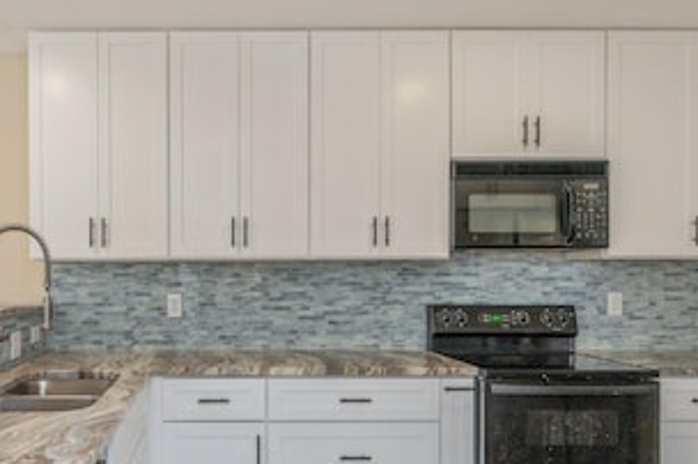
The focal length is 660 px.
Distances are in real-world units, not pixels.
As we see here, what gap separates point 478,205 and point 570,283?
29.4 inches

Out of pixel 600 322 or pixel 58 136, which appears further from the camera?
pixel 600 322

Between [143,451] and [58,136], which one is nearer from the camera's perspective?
[143,451]

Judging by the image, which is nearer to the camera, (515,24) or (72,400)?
(72,400)

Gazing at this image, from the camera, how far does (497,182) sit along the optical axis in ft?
10.1

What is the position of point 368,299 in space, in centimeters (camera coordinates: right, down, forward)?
(8, 34, 330)

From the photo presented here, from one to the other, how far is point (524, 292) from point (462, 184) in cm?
72

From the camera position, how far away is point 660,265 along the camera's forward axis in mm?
3486

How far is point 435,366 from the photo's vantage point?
281 cm

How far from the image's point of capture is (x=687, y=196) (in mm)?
3211

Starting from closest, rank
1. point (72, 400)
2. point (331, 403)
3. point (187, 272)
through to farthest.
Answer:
point (72, 400)
point (331, 403)
point (187, 272)

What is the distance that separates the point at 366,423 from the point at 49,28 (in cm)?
220

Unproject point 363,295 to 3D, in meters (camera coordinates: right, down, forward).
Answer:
(0.06, 0.32, 3.30)

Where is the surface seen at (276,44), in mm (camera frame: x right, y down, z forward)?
(-337, -828, 3010)

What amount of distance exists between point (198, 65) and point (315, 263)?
1080 millimetres

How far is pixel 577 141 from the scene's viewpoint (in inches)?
125

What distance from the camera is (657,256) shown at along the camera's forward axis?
320cm

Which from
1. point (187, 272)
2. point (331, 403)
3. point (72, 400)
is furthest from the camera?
point (187, 272)

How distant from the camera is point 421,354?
315 centimetres

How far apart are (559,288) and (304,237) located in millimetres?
1348

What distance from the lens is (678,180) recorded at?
10.5 ft

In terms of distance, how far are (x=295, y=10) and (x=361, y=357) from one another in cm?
154

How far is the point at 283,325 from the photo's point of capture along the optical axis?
3239 mm
